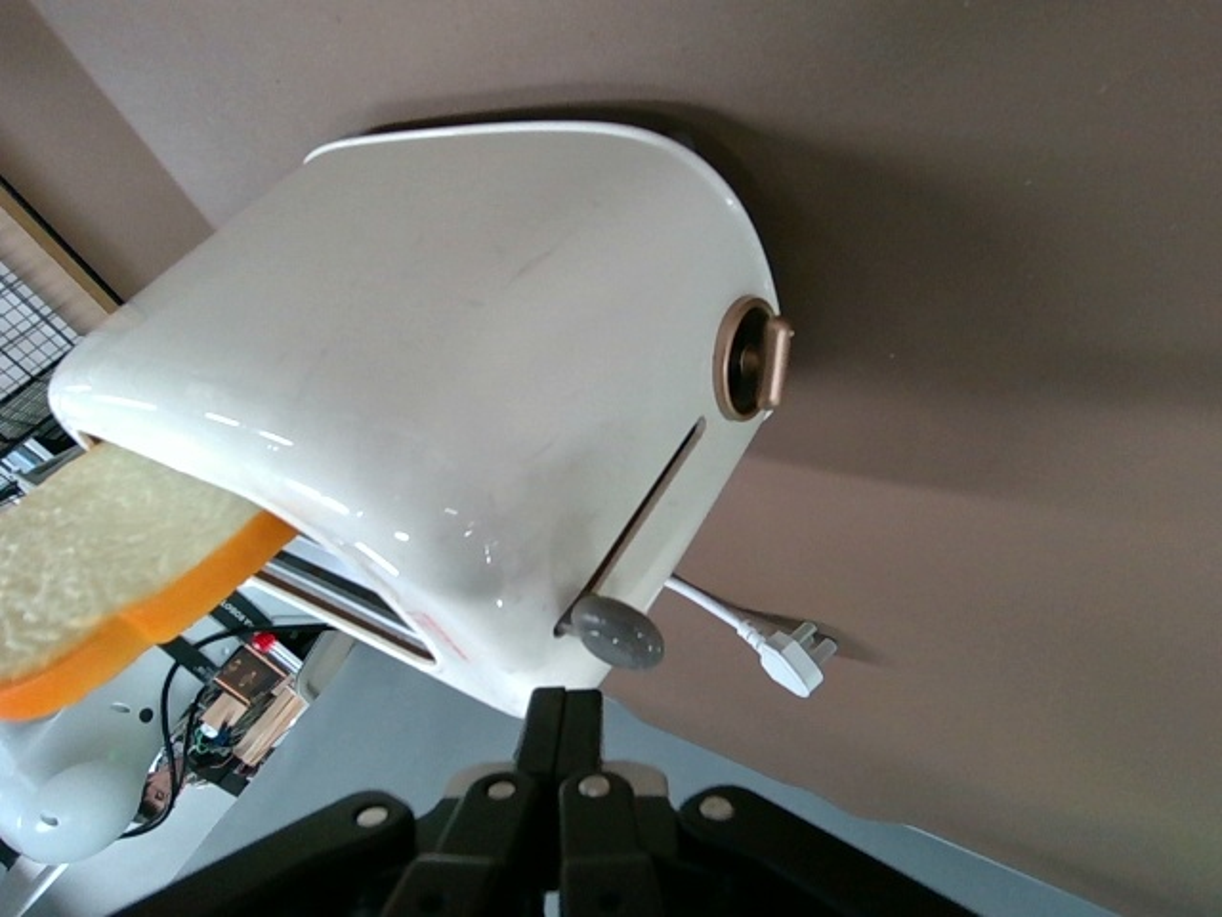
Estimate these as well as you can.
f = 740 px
longest dimension the toaster button at x=619, y=629
Use inches. Answer: 1.0 inches.
